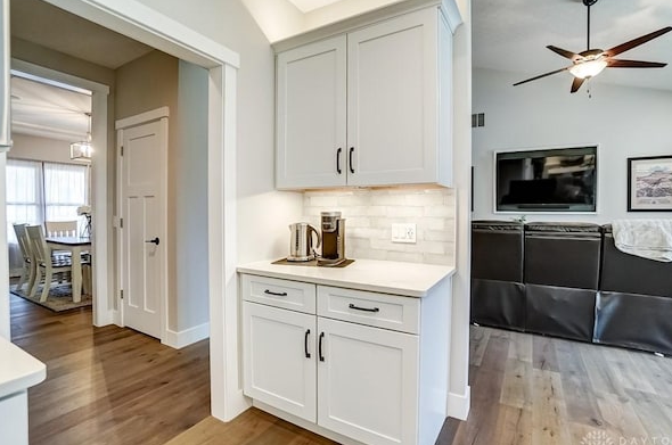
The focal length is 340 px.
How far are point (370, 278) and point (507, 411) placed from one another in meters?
1.30

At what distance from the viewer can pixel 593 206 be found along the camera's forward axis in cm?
511

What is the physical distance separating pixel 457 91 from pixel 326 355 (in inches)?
65.1

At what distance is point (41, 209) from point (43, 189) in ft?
1.33

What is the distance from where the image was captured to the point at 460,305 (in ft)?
6.64

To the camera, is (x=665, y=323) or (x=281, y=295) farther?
(x=665, y=323)

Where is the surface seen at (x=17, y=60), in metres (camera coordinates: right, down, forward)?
(-2.64, -1.35, 2.89)

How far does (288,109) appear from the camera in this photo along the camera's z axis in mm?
2238

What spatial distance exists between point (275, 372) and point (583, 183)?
5428 mm

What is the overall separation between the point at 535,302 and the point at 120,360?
373 centimetres

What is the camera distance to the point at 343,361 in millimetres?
1664

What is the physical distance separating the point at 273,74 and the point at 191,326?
7.46ft

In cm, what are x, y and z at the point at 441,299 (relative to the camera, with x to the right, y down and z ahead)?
(57, 42, 183)

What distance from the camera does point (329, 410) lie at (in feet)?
5.64

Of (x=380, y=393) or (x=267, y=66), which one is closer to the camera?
(x=380, y=393)

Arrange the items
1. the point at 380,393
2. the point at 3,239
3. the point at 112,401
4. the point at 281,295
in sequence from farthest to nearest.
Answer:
the point at 112,401, the point at 281,295, the point at 380,393, the point at 3,239

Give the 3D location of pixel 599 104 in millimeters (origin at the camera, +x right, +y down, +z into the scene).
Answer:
(3945, -1770, 5045)

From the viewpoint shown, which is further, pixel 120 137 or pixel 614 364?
pixel 120 137

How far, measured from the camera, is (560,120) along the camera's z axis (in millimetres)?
5315

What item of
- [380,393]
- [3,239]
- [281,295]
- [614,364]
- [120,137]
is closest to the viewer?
[3,239]

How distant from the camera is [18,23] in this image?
8.64 ft

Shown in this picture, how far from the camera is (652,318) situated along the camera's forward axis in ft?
9.28

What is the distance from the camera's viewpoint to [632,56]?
3.85 meters
